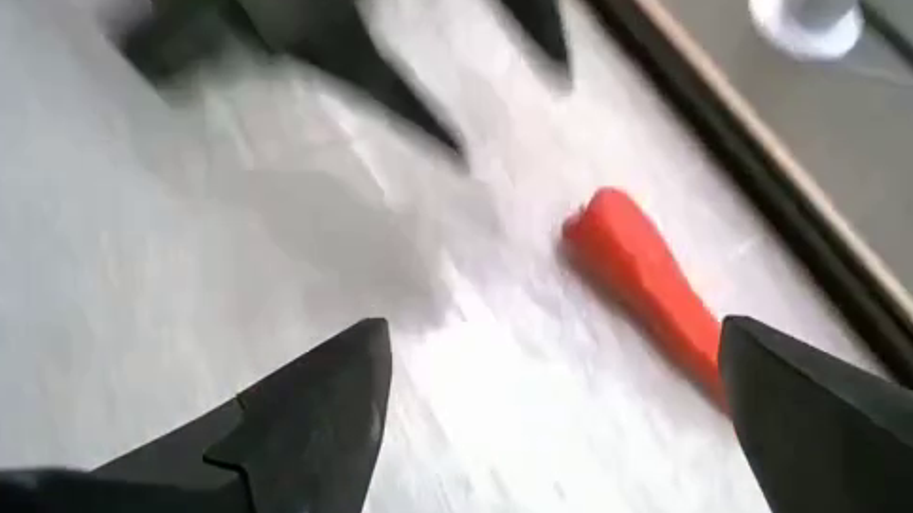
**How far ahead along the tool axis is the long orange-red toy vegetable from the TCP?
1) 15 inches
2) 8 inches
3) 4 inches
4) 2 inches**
2)

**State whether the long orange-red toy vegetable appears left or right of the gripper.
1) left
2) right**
2)

